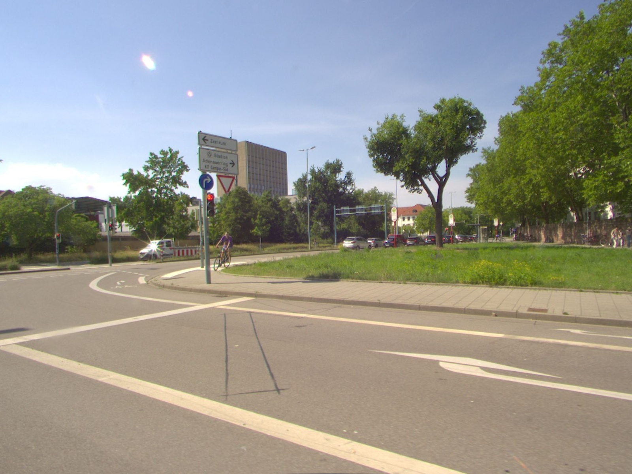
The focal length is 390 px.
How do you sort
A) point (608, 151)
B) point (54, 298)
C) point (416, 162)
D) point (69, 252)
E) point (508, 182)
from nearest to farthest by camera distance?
point (54, 298)
point (416, 162)
point (608, 151)
point (508, 182)
point (69, 252)

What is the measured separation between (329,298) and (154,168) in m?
56.8

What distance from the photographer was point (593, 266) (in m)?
14.0

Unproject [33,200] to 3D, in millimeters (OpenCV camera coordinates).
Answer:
(-29956, -3723, 42314)

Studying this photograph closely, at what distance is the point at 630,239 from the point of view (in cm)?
2971

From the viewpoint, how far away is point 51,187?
46905mm

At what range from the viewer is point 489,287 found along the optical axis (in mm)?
10525

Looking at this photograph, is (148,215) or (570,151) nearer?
(570,151)

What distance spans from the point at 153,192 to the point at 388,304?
56.8m

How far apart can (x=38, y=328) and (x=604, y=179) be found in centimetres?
3531

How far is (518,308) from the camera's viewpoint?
7.90m

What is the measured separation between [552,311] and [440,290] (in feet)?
10.4

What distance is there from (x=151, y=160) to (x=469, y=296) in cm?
5806

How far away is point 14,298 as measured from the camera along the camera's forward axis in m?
12.0

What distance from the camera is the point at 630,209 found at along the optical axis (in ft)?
103

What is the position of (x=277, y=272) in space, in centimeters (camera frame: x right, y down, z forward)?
(-149, 136, 1534)

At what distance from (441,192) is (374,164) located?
5.30 m

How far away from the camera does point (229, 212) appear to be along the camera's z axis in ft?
236

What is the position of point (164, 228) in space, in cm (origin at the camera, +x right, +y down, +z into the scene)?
(-2030, -101, 5302)

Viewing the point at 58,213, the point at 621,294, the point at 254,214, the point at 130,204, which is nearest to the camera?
the point at 621,294

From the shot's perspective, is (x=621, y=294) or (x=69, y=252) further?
(x=69, y=252)

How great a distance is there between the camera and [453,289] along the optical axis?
1051 cm
